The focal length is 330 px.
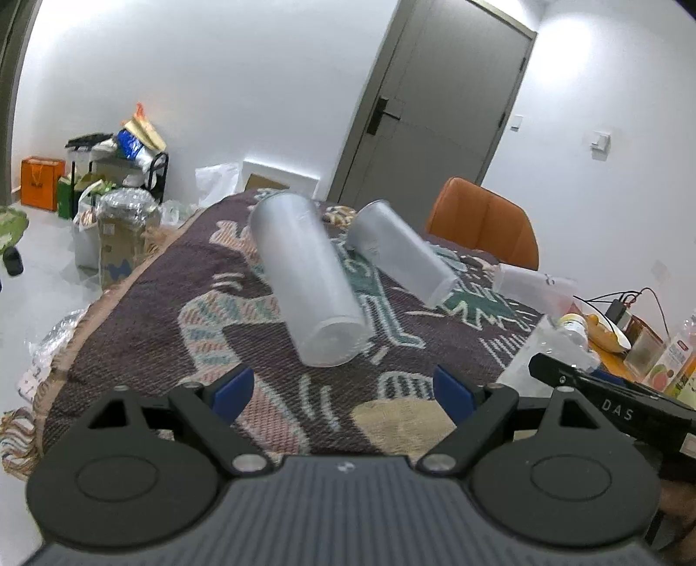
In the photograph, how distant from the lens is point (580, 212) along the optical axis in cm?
104.6

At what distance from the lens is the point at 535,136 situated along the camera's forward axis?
4.441 ft

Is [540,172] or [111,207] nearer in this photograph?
[111,207]

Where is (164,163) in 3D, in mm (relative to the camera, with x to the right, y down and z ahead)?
(-1024, -720, 1524)

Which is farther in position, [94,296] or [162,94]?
[162,94]

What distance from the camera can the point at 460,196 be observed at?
921 mm

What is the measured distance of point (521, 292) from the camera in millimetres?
526

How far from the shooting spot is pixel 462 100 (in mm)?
1561

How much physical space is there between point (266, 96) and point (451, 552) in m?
1.87

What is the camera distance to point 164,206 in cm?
146.4

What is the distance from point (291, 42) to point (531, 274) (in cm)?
165.7

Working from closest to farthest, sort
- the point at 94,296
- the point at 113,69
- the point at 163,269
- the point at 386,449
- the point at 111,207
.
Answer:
the point at 386,449
the point at 163,269
the point at 111,207
the point at 94,296
the point at 113,69

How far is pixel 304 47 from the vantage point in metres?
1.36

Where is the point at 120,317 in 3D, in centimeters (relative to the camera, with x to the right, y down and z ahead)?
(-17.8, 2.1, 21.1)

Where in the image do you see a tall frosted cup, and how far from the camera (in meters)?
(304, 282), 0.252 meters

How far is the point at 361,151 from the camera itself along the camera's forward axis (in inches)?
66.68

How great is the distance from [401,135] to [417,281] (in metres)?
1.55

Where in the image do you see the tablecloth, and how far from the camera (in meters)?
(174, 348), 0.211 meters

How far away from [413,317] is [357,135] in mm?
1557
